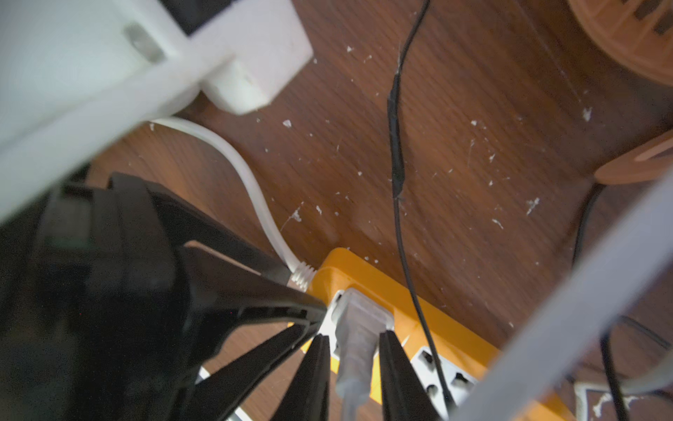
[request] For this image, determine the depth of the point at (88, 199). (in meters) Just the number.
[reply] 0.060
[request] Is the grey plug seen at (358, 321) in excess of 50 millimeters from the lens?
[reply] Yep.
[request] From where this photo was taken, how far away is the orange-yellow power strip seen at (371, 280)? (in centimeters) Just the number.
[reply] 12.4
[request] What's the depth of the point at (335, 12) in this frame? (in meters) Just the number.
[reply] 0.132
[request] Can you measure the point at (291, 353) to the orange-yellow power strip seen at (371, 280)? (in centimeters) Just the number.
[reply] 5.0
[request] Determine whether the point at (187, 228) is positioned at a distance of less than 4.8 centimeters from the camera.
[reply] Nope.
